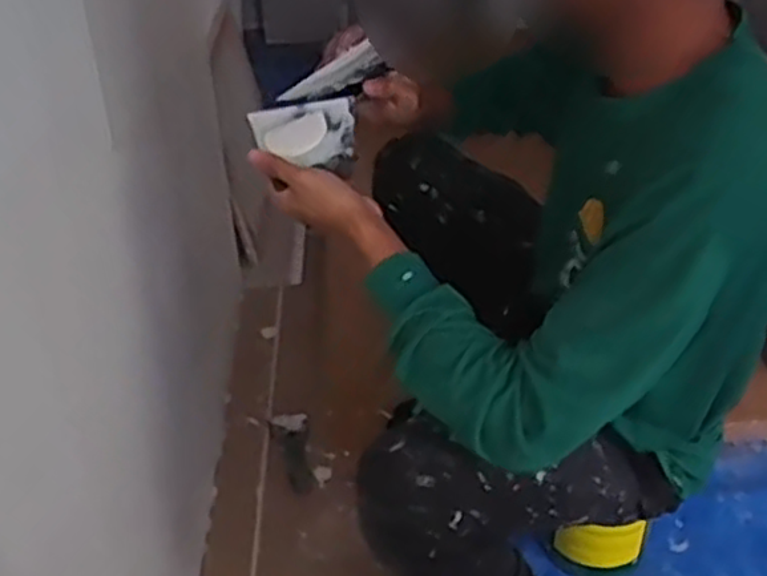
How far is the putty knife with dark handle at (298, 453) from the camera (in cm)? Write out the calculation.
Edges: (279, 414), (309, 492)
Physical size ≈ 14.6 cm
Size in pixels = √((309 - 279)² + (492 - 414)²) = 84 px
Focal length ≈ 870 px
Depth = focal length × physical size / size in pixels = 870 × 14.6 / 84 = 151.2 cm
